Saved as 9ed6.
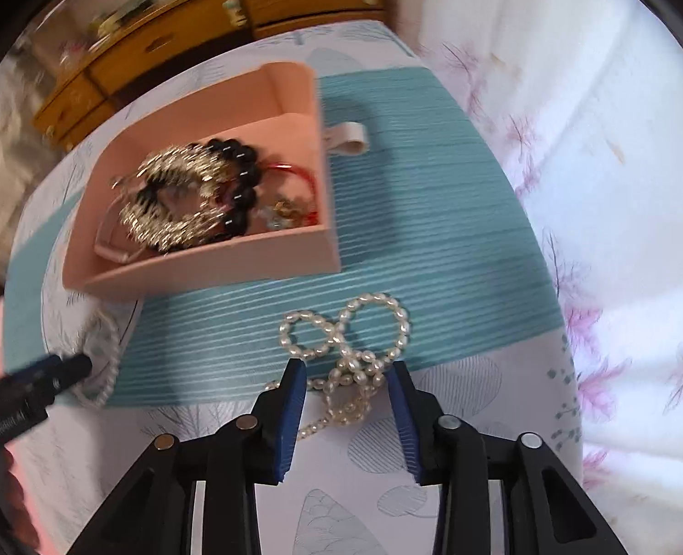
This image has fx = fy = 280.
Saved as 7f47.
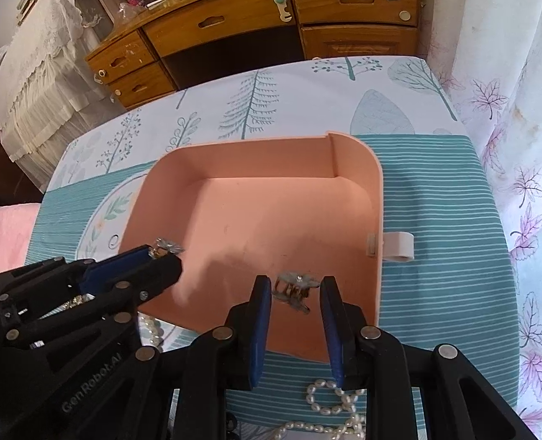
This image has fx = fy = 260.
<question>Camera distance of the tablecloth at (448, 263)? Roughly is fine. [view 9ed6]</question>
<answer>Approx. 13 cm</answer>
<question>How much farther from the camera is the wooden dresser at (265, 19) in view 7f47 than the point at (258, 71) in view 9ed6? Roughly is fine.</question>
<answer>43 cm</answer>
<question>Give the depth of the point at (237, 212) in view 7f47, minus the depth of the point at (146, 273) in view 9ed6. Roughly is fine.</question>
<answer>9 cm</answer>
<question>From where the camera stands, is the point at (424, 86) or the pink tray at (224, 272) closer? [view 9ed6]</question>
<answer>The pink tray at (224, 272)</answer>
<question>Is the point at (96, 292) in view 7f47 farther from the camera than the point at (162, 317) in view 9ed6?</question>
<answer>Nope</answer>
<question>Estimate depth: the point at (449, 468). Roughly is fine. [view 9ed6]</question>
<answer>Approx. 6 cm</answer>
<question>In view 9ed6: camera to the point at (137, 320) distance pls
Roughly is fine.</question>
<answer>Approx. 14 cm</answer>
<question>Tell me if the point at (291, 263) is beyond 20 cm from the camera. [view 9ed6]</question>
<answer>Nope</answer>
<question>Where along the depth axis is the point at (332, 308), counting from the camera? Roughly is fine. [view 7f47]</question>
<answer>Approx. 9 cm</answer>
